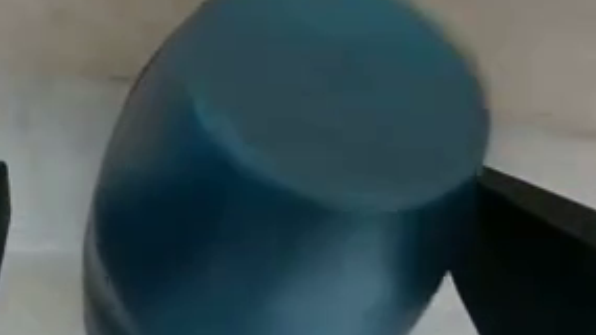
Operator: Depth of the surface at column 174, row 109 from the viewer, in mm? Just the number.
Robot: 80
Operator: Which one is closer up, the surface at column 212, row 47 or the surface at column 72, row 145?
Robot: surface at column 212, row 47
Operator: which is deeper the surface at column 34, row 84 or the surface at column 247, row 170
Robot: surface at column 34, row 84
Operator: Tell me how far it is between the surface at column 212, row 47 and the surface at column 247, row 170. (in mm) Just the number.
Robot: 17
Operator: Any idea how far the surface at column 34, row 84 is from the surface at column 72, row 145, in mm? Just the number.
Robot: 13
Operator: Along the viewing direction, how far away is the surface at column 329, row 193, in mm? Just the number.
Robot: 78
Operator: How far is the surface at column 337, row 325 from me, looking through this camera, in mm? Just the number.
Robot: 87
